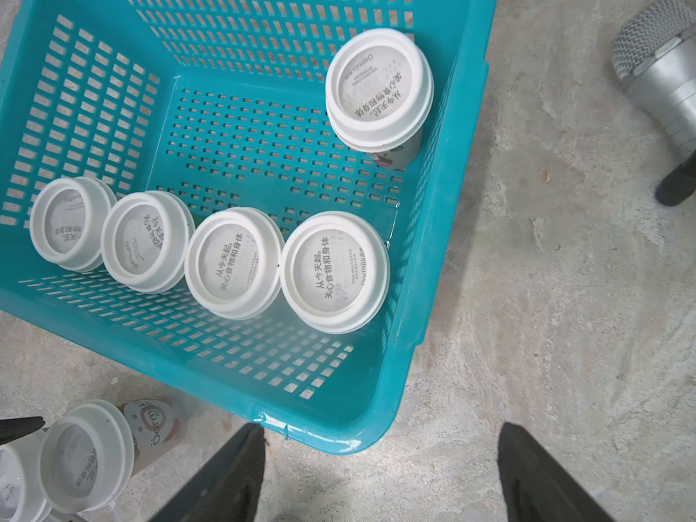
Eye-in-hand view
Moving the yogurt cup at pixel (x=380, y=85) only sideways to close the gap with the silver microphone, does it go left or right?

right

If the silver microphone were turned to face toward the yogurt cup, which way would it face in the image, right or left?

left

